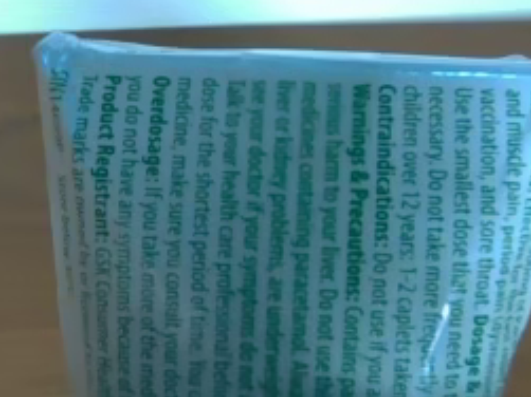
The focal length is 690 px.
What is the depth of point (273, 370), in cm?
6.5
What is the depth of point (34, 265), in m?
0.413
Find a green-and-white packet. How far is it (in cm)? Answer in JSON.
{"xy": [303, 195], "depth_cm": 6.3}
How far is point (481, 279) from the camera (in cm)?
6.4
